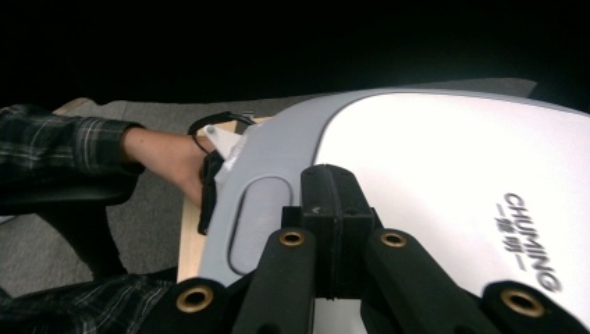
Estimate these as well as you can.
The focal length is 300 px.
### Point x=102, y=128 or point x=344, y=242, farther from camera?
Point x=102, y=128.

### How far from the camera would you say point x=142, y=155 is, in mm?
~345 millimetres.

### Compare the depth of point x=201, y=238 and point x=274, y=139; which is closer to the camera?
Point x=274, y=139.

### how far point x=102, y=128 from point x=142, y=155
(Unit: mm)
~58 millimetres.

### For this photo, is point x=420, y=110 or point x=43, y=156 closer to the camera?
Point x=420, y=110.

### Distance from point x=420, y=110 to point x=274, y=139, in mm?
~81 millimetres.

